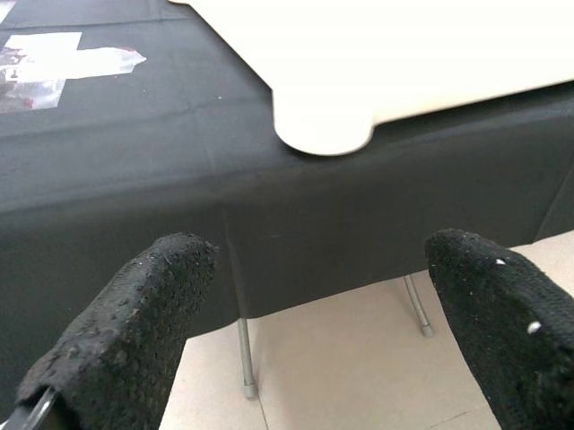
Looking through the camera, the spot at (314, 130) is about 20.4 cm away.
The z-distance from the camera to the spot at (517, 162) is 25.1 cm.
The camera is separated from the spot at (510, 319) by 6.6 cm.
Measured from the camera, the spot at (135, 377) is 6.1 cm away.
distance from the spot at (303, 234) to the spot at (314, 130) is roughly 6.7 cm
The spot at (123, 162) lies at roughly 20.5 cm from the camera.
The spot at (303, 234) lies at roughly 23.3 cm from the camera.
